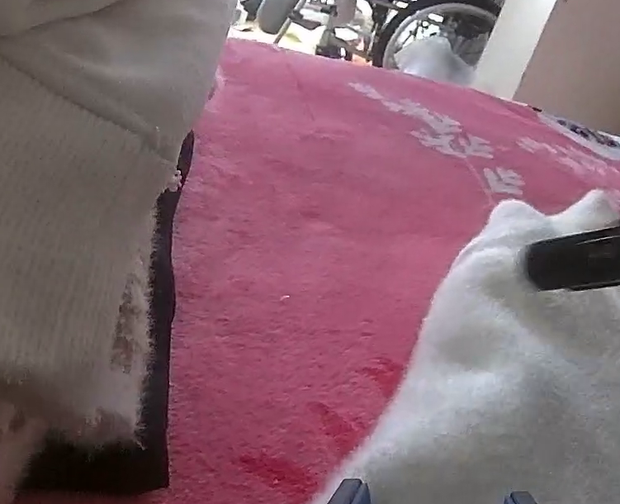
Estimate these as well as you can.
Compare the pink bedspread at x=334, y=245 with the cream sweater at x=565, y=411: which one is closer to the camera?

cream sweater

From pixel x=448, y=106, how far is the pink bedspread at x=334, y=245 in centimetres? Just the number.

31.2

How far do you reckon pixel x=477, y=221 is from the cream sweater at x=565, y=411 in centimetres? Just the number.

20.9

